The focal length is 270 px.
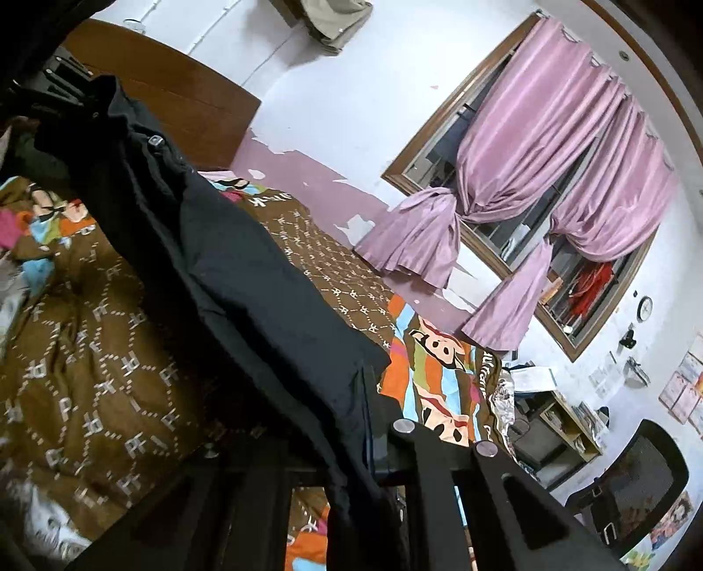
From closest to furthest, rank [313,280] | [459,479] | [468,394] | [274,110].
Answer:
[459,479] < [313,280] < [468,394] < [274,110]

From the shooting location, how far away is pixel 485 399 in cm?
107.8

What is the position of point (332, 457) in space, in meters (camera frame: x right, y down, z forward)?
(-0.004, 0.045, 0.071)

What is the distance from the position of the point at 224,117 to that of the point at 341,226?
89.7cm

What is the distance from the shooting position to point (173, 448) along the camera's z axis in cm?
27.1

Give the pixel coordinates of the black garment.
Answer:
[246,281]

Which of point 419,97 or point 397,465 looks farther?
point 419,97

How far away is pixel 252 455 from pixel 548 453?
2415 mm

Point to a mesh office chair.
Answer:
[633, 475]

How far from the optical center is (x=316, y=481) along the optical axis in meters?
0.07

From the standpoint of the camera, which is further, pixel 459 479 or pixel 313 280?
pixel 313 280

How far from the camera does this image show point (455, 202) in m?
1.27

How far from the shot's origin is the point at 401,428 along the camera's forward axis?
76 mm

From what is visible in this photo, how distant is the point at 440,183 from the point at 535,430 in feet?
5.18

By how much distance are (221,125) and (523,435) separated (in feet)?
7.45

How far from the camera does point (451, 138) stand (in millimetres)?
1213

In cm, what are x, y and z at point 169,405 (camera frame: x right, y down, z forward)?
(-25.6, 14.4, 31.0)

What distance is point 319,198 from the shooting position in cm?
140.8

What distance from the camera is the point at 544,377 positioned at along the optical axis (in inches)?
47.44
